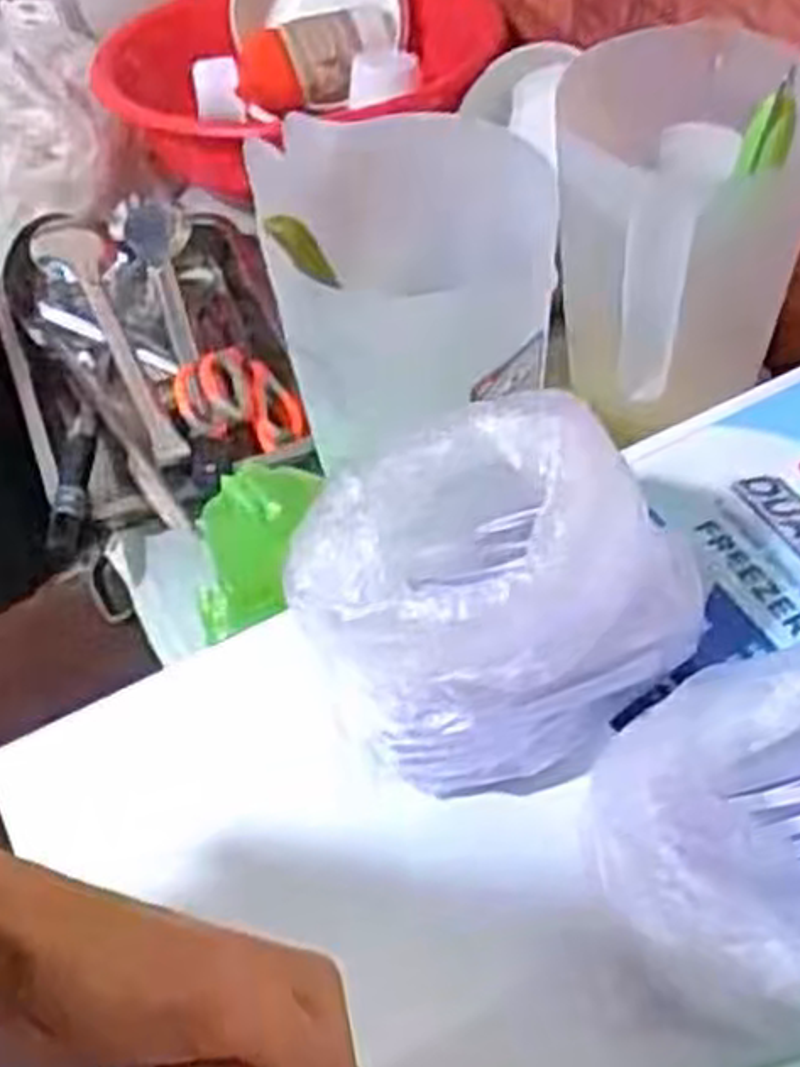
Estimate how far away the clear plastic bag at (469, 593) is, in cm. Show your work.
Opposite edges: (345, 722), (687, 541)
Physical size ≈ 17.2 cm
Size in pixels = √((687 − 345)² + (722 − 541)²) = 387 px
Focal length ≈ 1240 px
Depth = focal length × physical size ÷ size in pixels = 1240 × 17.2 ÷ 387 = 55.1 cm
